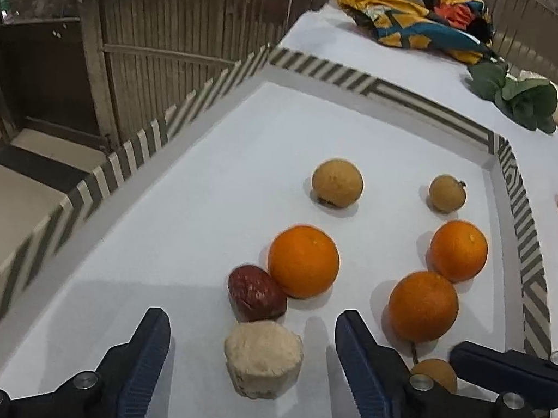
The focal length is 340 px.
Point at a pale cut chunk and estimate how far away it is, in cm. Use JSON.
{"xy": [262, 358], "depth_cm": 11.0}
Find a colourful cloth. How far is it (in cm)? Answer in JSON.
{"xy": [419, 12], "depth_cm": 38.8}
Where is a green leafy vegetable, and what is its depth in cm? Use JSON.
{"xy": [517, 94], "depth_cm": 30.8}
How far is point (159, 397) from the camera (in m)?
0.117
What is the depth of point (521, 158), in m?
0.267
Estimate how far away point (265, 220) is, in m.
0.178
